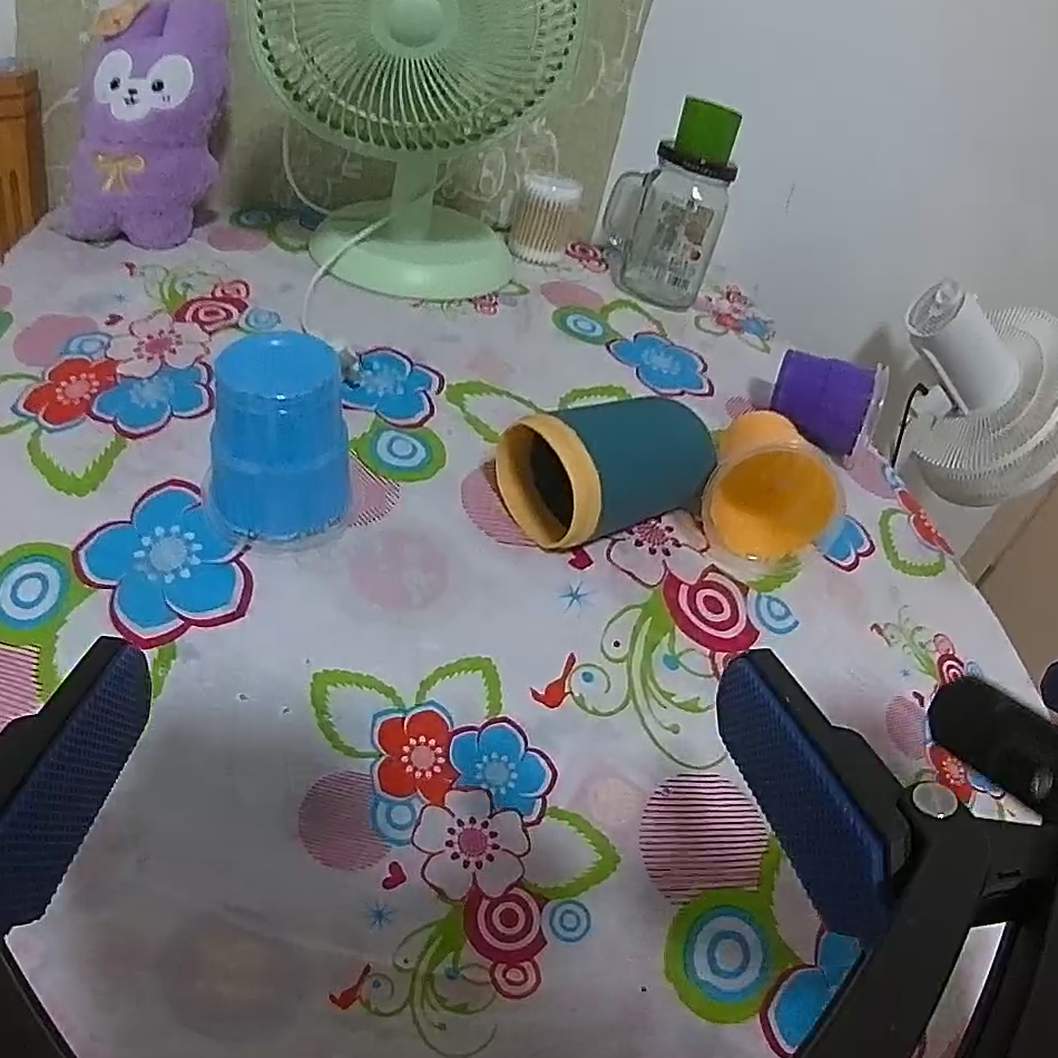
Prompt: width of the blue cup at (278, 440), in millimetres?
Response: I'd estimate 60 mm.

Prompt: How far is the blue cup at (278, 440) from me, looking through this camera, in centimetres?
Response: The camera is 27.4 cm from the blue cup at (278, 440).

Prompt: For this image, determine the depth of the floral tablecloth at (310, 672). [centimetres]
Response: I'd say 25.9 cm.

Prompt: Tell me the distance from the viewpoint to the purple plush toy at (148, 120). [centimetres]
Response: 47.5 cm from the camera.

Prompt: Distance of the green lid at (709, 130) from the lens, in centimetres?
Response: I'd say 49.6 cm.

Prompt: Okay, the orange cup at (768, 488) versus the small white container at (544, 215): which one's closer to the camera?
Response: The closer one is the orange cup.

